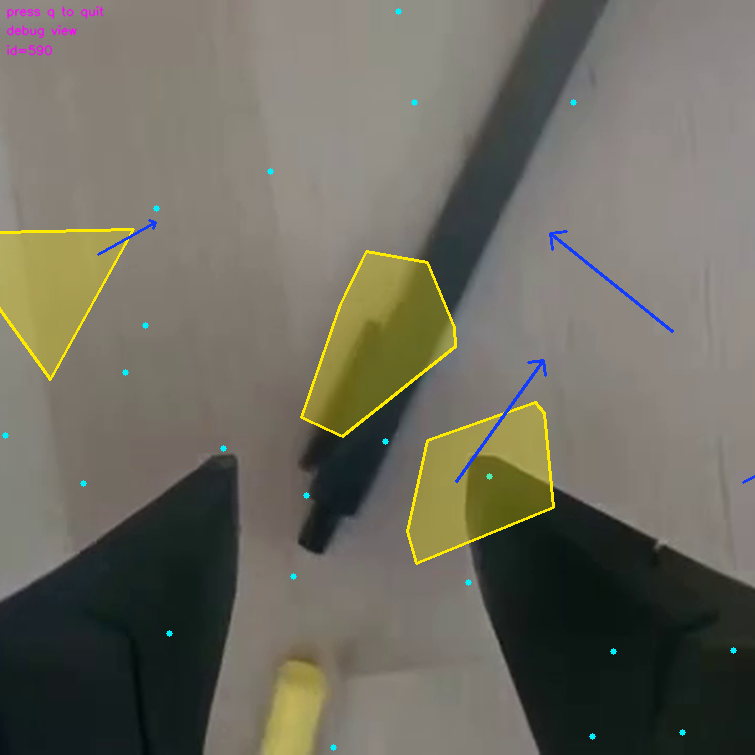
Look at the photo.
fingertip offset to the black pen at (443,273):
right by 2 cm; up by 3 cm; forward by 3 cm
